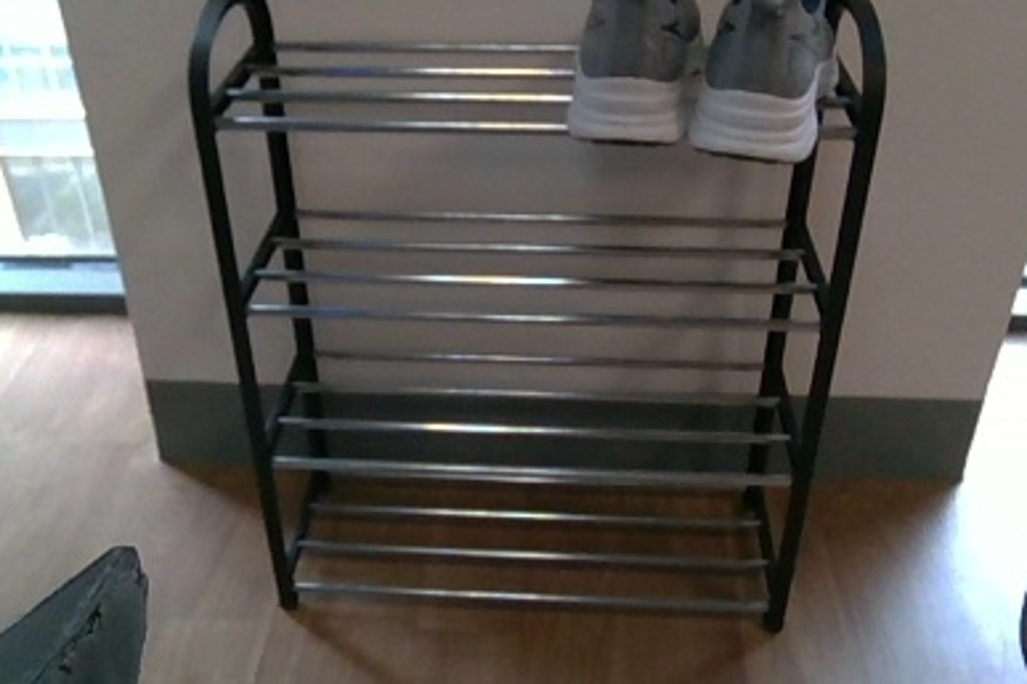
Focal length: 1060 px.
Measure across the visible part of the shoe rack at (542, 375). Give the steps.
Physical size ≈ 52.6 cm
Edges: (225, 307), (844, 310)
Size in pixels = √((844 − 225)² + (310 − 307)²) = 619 px
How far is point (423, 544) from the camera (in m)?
1.077
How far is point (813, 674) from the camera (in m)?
0.930
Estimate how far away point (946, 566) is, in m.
1.042
